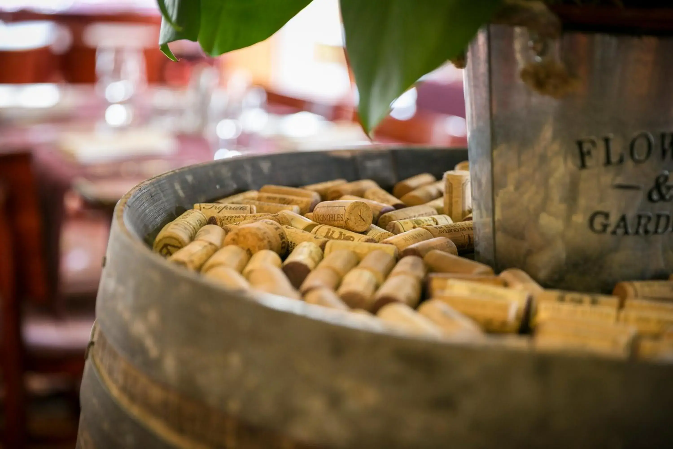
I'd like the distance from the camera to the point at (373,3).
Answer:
Around 0.591 metres.
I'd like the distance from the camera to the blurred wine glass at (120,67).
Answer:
Around 2.076 metres.
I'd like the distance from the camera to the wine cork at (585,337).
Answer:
Around 0.559 metres.
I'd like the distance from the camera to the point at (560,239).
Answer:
Around 0.679 metres.
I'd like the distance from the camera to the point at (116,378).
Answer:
Around 0.603 metres.
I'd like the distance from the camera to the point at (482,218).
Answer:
Around 0.714 metres.
